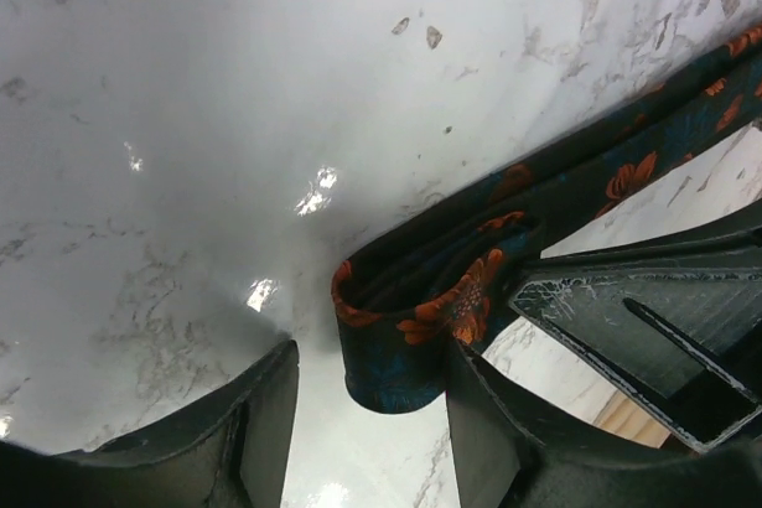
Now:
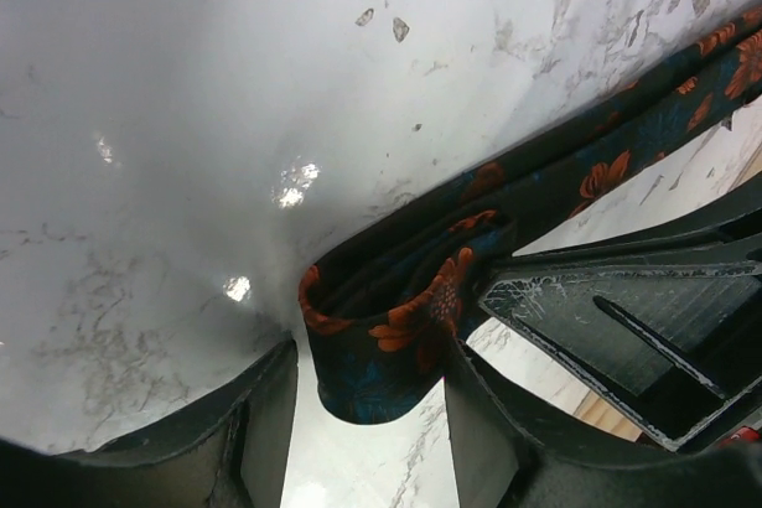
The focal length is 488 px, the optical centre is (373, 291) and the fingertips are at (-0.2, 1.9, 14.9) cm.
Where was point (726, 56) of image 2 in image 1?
[756, 57]
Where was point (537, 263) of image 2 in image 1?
[567, 264]
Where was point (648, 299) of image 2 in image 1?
[679, 302]
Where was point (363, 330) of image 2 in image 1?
[390, 324]
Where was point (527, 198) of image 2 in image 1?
[553, 199]
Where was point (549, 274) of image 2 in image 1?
[579, 276]
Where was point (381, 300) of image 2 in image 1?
[409, 296]
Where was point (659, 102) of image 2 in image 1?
[687, 103]
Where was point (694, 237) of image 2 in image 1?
[727, 241]
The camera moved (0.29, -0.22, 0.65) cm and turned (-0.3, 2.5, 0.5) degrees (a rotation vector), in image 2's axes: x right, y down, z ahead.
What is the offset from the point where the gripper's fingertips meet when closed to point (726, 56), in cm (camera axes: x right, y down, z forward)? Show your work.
Same point in image 1: (756, 57)
Lens distortion: small
With the camera's turn undone = (756, 57) rotated by (0.3, -2.5, -0.5) degrees = (722, 58)
Disparity in x = 722 - 726 = -4 px, too small to triangulate
Depth: about 22.4 cm
Right of the camera: about 16.4 cm
Down from the camera: about -11.0 cm
From the fingertips = (right, down, depth) - fingertips = (16.4, -11.0, 22.4) - (-0.2, 1.9, 14.9) = (16.6, -12.9, 7.5) cm
Would closing now pinch that exact spot? no
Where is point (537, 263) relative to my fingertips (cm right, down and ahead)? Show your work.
Same point in image 1: (567, 264)
Lens distortion: small
With the camera's turn undone = (567, 264) rotated by (0.3, -2.5, -0.5) degrees = (543, 260)
Disparity in x = 543 - 537 = 6 px, too small to triangulate
Depth: about 15.8 cm
Right of the camera = (x - centre x) * depth / focal length = (537 - 373) * 15.8 / 488 = 5.3 cm
Down from the camera = (y - centre y) * depth / focal length = (263 - 291) * 15.8 / 488 = -0.9 cm
From the fingertips = (right, down, depth) - fingertips = (5.3, -0.9, 15.8) - (-0.2, 1.9, 14.9) = (5.5, -2.8, 0.9) cm
Would closing now pinch that exact spot? no
